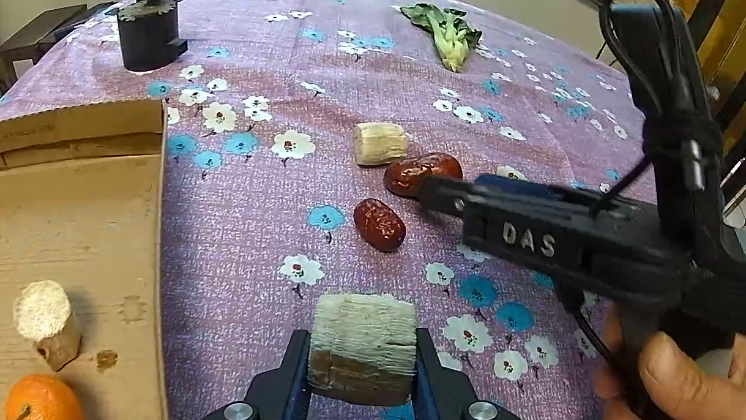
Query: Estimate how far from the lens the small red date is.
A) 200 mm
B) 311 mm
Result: A)
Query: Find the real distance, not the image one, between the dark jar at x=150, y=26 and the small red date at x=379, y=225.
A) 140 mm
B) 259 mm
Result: B)
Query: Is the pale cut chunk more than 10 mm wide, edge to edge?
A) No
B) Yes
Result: B)
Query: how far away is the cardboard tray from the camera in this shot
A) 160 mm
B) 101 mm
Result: A)
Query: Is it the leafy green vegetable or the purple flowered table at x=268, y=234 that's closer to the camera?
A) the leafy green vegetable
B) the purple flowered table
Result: B)
